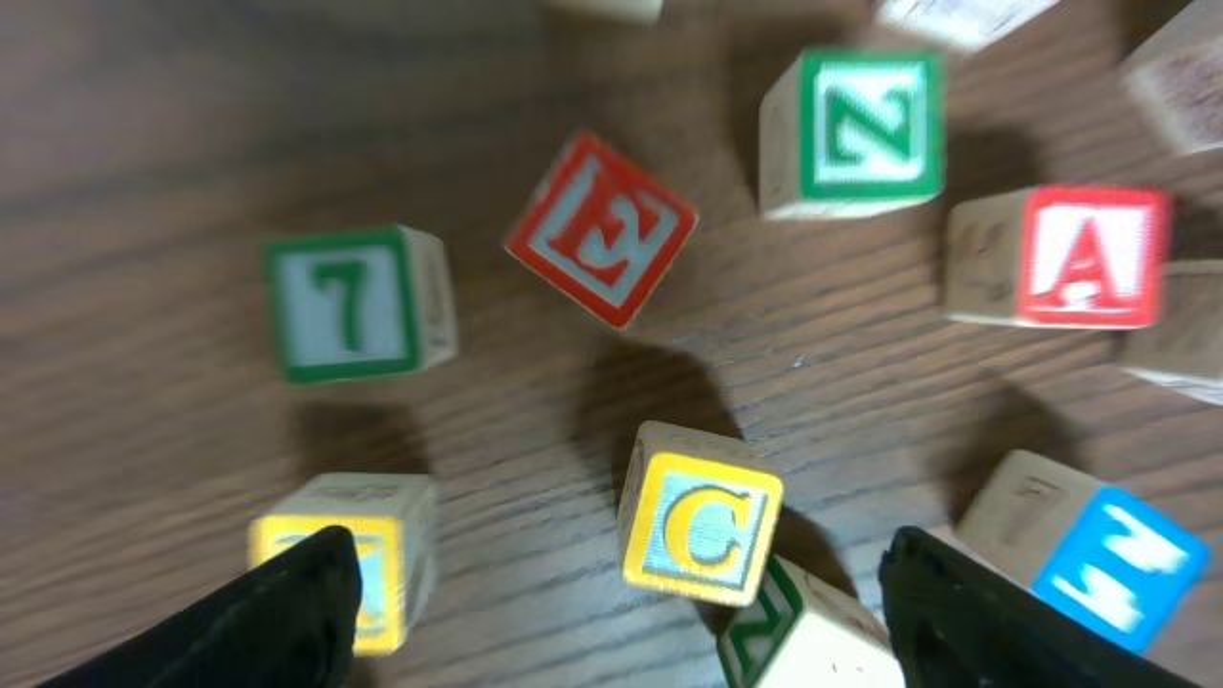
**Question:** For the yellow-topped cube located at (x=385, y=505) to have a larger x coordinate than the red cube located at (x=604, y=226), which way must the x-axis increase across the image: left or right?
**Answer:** left

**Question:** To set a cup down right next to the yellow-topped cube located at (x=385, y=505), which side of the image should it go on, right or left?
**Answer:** left

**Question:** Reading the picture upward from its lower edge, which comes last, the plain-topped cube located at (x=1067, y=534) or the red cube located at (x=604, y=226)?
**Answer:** the red cube

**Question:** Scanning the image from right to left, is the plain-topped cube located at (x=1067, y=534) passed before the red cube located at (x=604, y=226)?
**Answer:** yes

